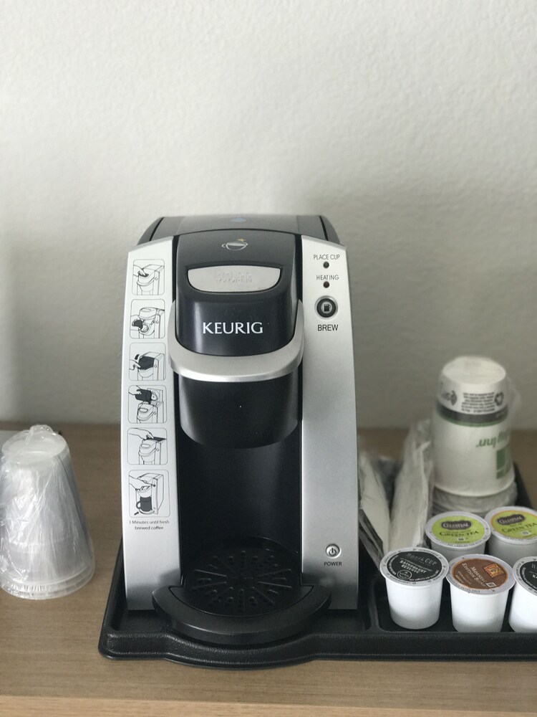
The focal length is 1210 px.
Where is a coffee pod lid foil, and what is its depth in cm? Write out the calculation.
Pixel: (414, 566)
Endpoints: (379, 566), (447, 567)
Apparent size = √((447 - 379)² + (567 - 566)²) = 68 px
Physical size ≈ 4.9 cm
Distance = focal length · physical size / apparent size = 1210 · 4.9 / 68 = 87.2 cm
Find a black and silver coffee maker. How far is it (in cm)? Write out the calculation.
Pixel: (242, 428)
Endpoints: (242, 643), (245, 216)
Apparent size = √((245 - 242)² + (643 - 216)²) = 427 px
Physical size ≈ 30.7 cm
Distance = focal length · physical size / apparent size = 1210 · 30.7 / 427 = 87.0 cm
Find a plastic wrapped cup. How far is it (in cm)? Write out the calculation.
Pixel: (472, 428)
Endpoints: (472, 495), (473, 356)
Apparent size = √((473 - 472)² + (495 - 356)²) = 139 px
Physical size ≈ 11.8 cm
Distance = focal length · physical size / apparent size = 1210 · 11.8 / 139 = 102.7 cm
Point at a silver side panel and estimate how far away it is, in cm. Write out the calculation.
Pixel: (330, 429)
Endpoints: (324, 242), (333, 606)
Apparent size = √((333 - 324)² + (606 - 242)²) = 364 px
Physical size ≈ 26.3 cm
Distance = focal length · physical size / apparent size = 1210 · 26.3 / 364 = 87.4 cm
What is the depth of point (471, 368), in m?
1.034
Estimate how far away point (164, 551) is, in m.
0.878
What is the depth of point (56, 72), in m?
1.080
